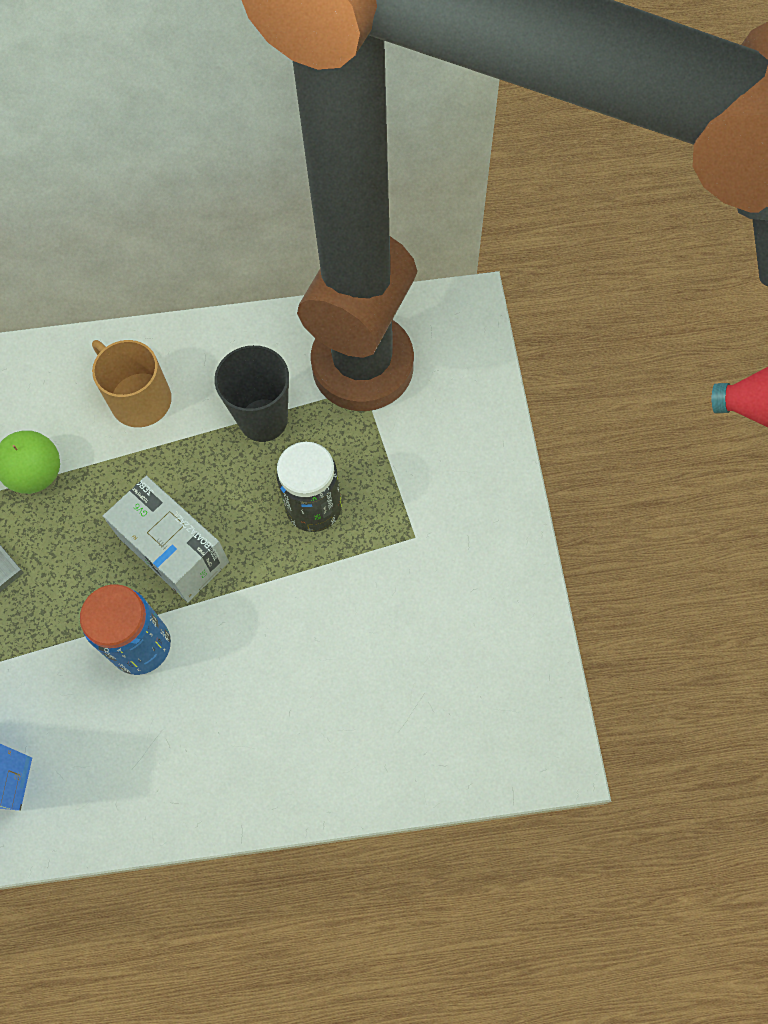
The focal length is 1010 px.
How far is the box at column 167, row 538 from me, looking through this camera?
Approx. 1.17 metres.
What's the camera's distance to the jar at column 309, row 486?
Approx. 1.14 metres.
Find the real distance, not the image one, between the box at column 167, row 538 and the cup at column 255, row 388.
Approx. 0.24 metres.
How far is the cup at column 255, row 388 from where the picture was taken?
Approx. 1.29 metres.
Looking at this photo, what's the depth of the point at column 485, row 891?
Approx. 1.90 metres.
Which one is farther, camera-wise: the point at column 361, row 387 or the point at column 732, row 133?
The point at column 361, row 387.
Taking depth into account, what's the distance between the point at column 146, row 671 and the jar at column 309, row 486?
Approx. 0.29 metres.
